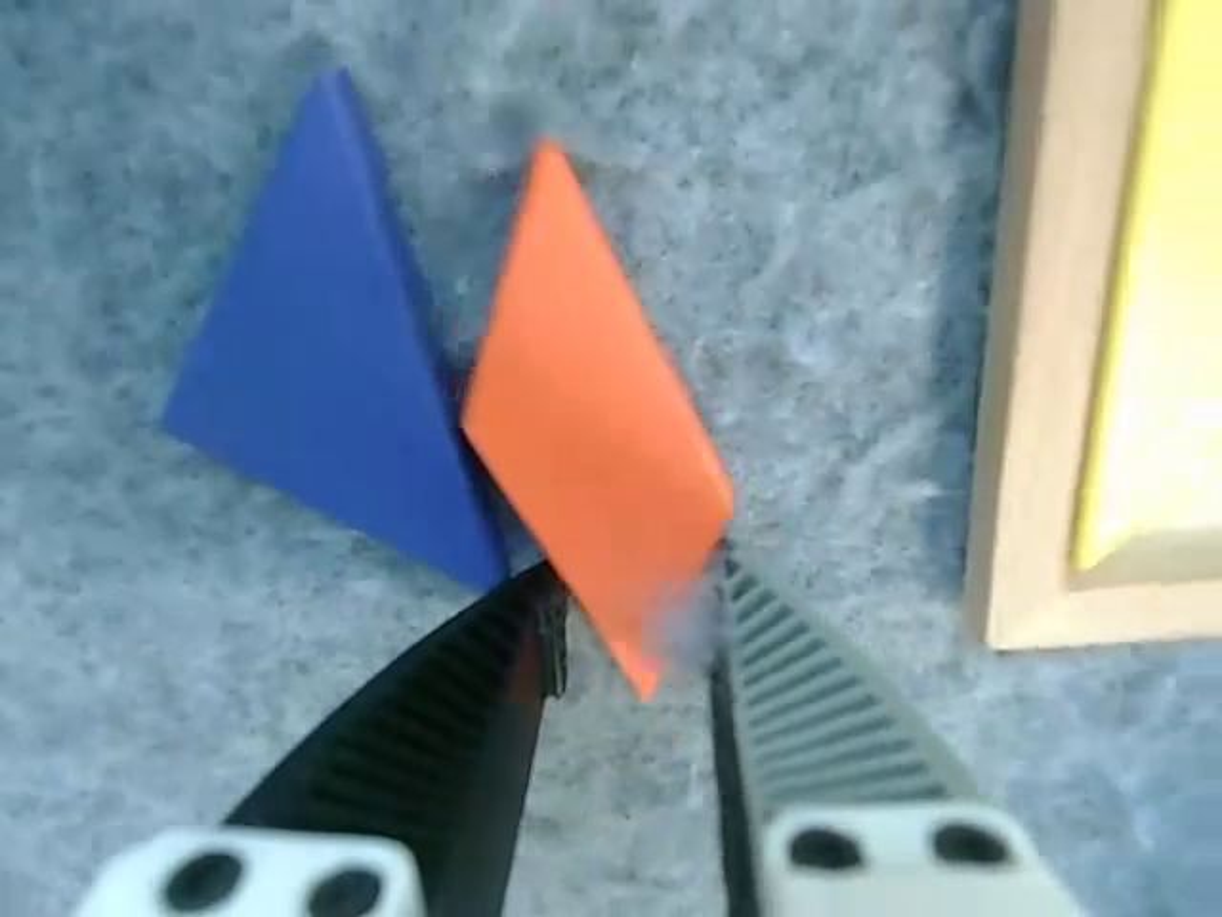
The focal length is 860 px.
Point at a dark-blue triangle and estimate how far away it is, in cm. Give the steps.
Pixel: (325, 365)
Edge pixels: (162, 417), (432, 321)
Span in the image = sqrt((432 - 162)^2 + (417 - 321)^2) = 287 px
Real span: about 3.6 cm
Depth = focal length * real span / span in the image = 860 * 3.6 / 287 = 10.8 cm
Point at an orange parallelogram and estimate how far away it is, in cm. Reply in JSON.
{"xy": [583, 402], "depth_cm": 10.4}
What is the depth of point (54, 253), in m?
0.11
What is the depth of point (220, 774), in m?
0.14
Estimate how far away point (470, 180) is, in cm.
10.2
